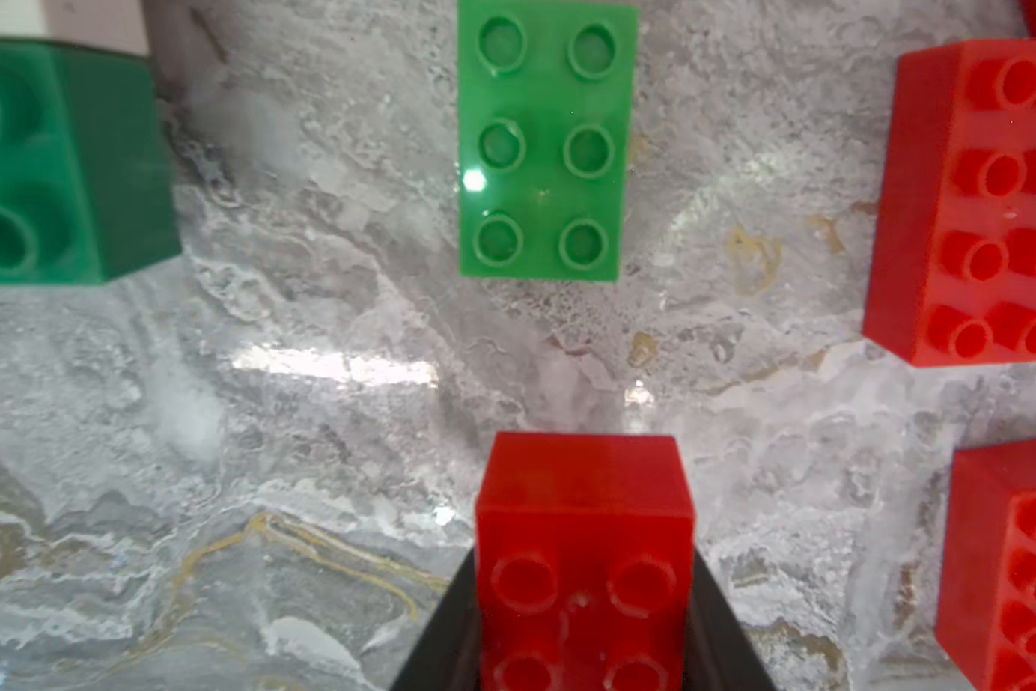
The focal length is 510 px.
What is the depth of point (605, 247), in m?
0.096
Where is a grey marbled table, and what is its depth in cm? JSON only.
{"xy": [323, 391], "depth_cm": 12.3}
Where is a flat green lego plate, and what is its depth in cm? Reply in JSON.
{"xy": [546, 132], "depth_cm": 9.2}
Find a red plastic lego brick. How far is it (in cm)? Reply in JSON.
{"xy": [584, 499], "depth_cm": 7.3}
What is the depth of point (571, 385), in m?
0.128
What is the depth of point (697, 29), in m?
0.109
